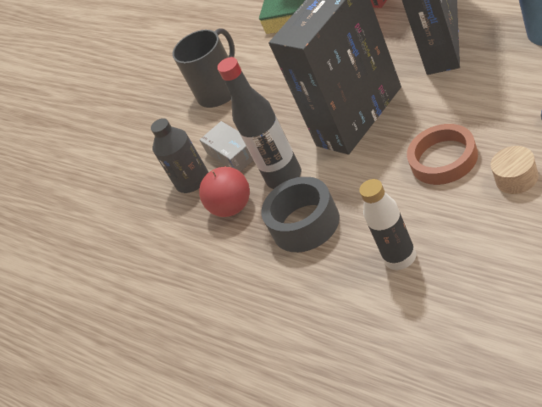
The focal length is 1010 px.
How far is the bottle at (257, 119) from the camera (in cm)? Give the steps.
Real size ≈ 6.0 cm
Endpoints: (237, 130), (274, 111)
Apparent size = sqrt((274 - 237)^2 + (130 - 111)^2) = 42 px
Depth = focal length * real size / apparent size = 1010 * 6.0 / 42 = 144.3 cm
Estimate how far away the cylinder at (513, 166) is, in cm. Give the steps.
Real size ≈ 6.7 cm
Endpoints: (508, 147), (520, 193)
Apparent size = sqrt((520 - 508)^2 + (193 - 147)^2) = 48 px
Depth = focal length * real size / apparent size = 1010 * 6.7 / 48 = 141.0 cm
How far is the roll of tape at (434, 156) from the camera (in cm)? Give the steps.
Real size ≈ 9.7 cm
Endpoints: (410, 165), (475, 143)
Apparent size = sqrt((475 - 410)^2 + (165 - 143)^2) = 69 px
Depth = focal length * real size / apparent size = 1010 * 9.7 / 69 = 142.0 cm
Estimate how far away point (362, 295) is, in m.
1.366
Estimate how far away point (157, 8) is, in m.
2.059
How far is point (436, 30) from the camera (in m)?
1.555
